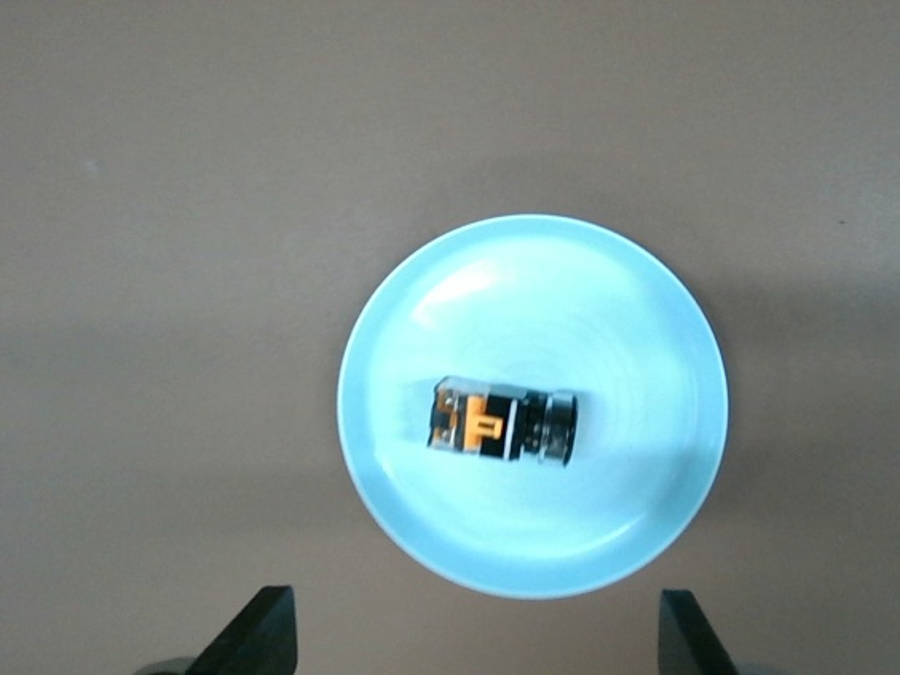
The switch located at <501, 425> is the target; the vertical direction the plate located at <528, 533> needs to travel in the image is up.
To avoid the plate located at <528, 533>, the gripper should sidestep left.
